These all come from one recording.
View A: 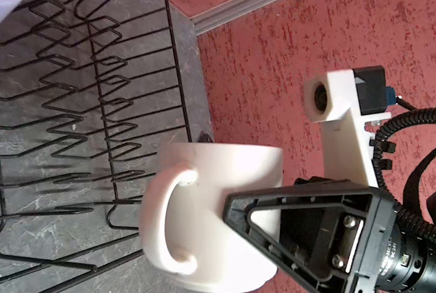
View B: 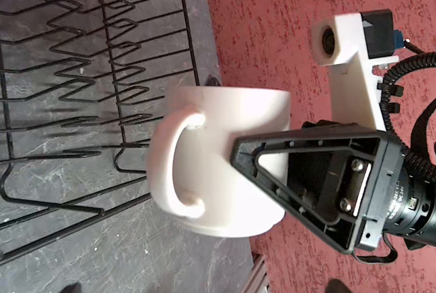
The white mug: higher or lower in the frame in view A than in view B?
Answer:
lower
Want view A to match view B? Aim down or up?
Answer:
down
